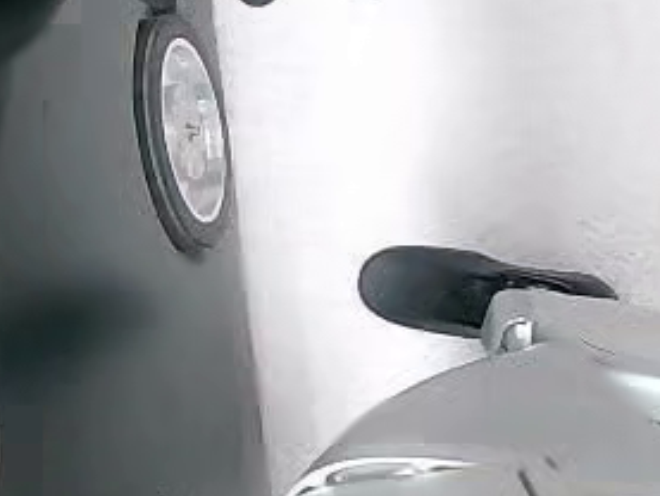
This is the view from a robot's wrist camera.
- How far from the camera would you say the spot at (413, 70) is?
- Around 61.9 cm.
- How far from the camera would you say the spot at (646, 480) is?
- Around 15.4 cm.
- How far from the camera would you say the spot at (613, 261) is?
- Around 61.0 cm.
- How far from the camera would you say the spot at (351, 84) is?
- Around 62.7 cm.
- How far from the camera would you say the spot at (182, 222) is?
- Around 50.3 cm.
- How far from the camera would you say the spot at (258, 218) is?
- Around 64.3 cm.
